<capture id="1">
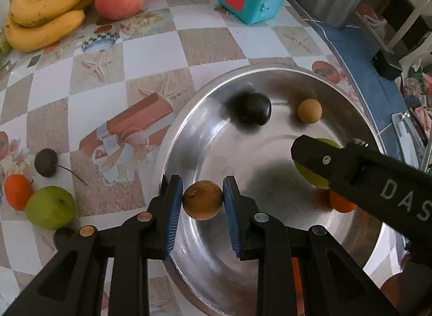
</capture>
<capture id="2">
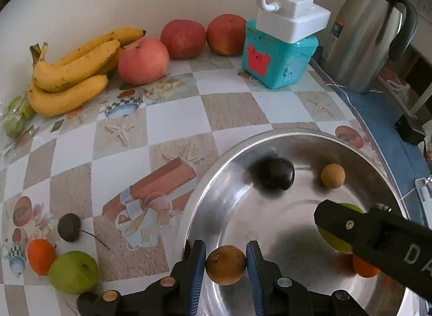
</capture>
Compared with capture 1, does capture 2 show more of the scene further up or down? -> Up
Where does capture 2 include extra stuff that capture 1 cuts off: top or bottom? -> Top
